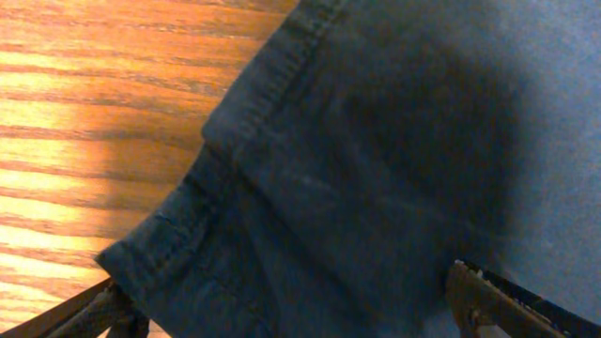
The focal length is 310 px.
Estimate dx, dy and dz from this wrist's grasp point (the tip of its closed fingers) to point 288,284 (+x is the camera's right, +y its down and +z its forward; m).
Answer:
(-0.004, 0.004, 0.004)

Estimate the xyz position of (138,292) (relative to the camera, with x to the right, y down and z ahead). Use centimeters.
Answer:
(-4.6, 3.4, 8.4)

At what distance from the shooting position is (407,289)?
9.9cm

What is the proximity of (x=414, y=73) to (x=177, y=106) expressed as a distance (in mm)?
77

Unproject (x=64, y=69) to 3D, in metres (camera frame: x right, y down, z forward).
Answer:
(-0.079, -0.033, 0.099)

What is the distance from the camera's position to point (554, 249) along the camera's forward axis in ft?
0.316

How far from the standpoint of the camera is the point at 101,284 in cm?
7.3

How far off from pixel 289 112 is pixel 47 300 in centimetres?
10.3

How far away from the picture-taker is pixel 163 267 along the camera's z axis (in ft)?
0.309

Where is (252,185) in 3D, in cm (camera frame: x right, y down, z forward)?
(-1.6, 0.5, 9.7)

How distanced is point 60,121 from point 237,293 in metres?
0.081

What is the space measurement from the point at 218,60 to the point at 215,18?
0.014m

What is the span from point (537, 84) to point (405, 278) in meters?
0.074

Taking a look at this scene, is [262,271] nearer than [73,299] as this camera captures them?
No

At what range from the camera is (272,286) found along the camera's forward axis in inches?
3.90

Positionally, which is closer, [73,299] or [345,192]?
[73,299]

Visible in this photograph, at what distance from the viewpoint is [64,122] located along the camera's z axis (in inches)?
3.92

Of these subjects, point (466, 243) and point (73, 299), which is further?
point (466, 243)

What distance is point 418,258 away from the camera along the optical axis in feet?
0.323

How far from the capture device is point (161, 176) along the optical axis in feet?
0.325

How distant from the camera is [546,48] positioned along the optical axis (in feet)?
0.309

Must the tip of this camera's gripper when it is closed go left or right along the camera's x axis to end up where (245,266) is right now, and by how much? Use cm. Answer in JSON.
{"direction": "left", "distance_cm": 1.8}

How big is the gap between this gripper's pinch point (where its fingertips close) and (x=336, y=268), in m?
0.012

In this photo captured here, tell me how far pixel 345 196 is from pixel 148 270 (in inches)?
2.50
